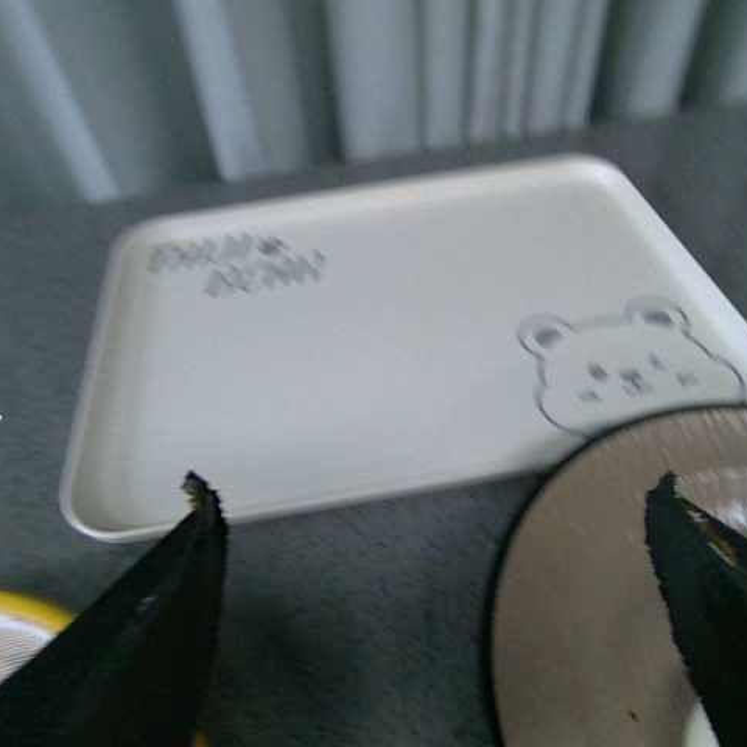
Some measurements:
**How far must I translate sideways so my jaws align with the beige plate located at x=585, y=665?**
From here, 69mm right.

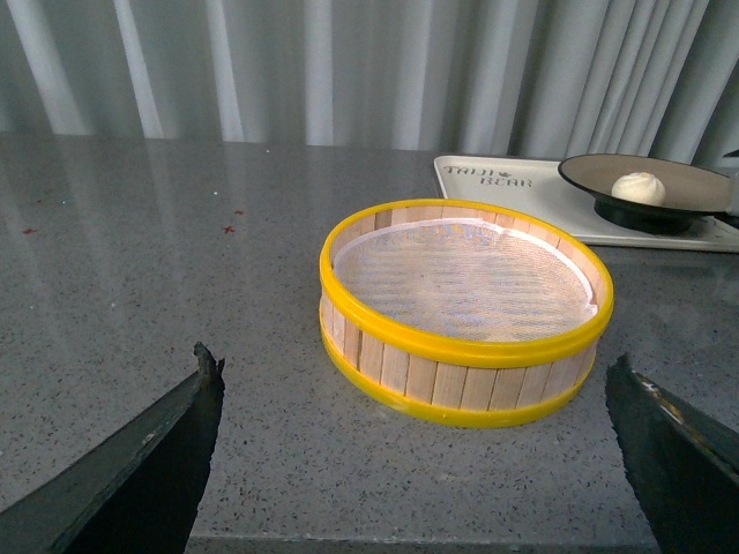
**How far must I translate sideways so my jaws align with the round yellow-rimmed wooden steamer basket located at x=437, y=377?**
From here, 33mm right.

